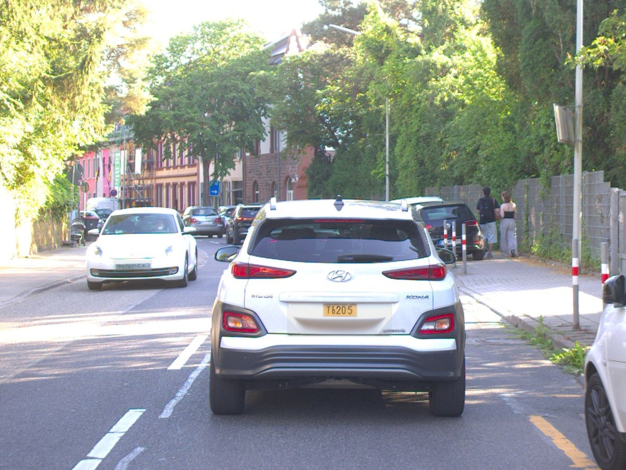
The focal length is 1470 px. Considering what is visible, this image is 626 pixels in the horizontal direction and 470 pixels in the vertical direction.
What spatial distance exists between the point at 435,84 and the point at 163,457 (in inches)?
1694

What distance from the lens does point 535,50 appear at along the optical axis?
31603 mm

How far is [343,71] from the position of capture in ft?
222

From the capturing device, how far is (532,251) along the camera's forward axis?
36742 millimetres

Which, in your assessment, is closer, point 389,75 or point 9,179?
point 9,179

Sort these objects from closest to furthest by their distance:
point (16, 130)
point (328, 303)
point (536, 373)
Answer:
point (328, 303) < point (536, 373) < point (16, 130)

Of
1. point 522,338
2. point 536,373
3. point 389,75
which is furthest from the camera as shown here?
point 389,75

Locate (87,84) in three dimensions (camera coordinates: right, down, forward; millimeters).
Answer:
(-5587, -3691, 36572)

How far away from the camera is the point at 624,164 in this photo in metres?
28.9

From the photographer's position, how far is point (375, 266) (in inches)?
381

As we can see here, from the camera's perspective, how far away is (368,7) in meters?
62.0

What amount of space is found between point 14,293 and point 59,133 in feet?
45.9

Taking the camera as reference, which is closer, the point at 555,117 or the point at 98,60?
the point at 555,117

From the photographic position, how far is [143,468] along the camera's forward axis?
28.3 ft

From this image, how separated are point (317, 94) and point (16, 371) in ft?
196

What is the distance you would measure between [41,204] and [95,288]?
14766 millimetres

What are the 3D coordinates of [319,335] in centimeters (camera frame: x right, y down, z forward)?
(5, 65, 962)

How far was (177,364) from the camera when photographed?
14.2 m

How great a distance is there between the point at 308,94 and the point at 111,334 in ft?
185

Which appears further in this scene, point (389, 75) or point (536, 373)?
point (389, 75)

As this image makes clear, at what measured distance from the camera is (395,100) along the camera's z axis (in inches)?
2601

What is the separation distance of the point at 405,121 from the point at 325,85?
49.9 feet

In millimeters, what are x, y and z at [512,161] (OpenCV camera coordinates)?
(5275, -1934, 38762)
